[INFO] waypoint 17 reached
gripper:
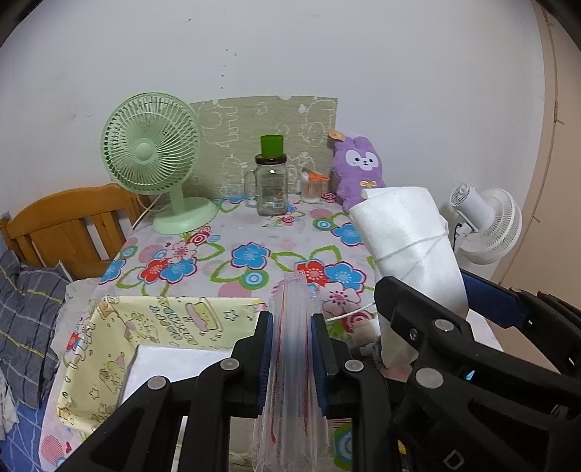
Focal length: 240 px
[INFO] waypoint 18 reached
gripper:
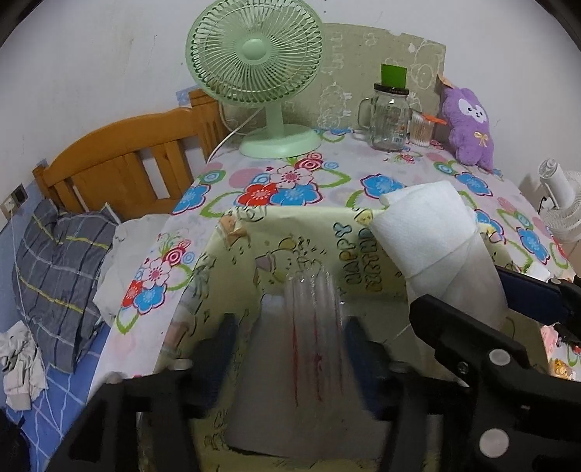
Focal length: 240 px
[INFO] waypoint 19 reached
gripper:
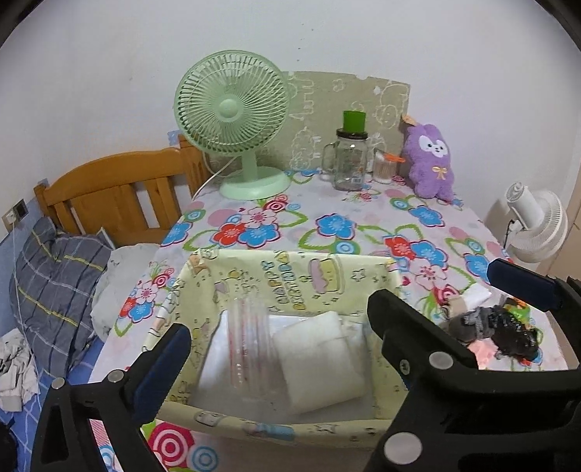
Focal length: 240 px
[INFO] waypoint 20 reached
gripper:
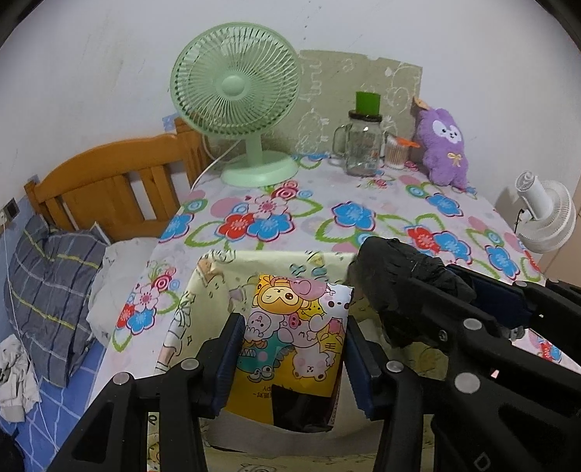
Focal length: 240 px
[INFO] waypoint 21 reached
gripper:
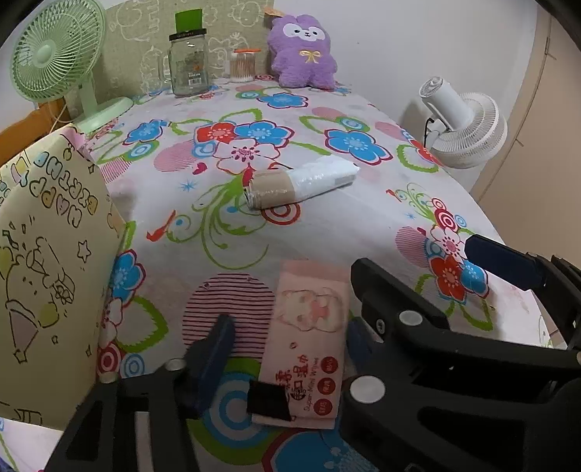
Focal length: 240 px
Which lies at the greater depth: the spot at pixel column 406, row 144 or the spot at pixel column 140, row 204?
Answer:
spot at pixel column 406, row 144
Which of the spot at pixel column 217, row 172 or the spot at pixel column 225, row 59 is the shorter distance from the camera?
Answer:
spot at pixel column 217, row 172
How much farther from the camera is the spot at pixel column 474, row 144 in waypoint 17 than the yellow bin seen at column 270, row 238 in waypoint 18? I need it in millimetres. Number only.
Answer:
497
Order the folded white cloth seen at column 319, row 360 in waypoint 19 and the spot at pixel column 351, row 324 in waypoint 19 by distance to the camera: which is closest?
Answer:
folded white cloth seen at column 319, row 360 in waypoint 19
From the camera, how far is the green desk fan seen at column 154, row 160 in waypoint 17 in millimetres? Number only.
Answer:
382
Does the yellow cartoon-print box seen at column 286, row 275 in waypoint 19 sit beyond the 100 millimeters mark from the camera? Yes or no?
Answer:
yes
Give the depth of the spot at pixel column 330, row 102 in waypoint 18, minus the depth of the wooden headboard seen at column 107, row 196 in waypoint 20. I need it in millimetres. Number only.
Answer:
-114
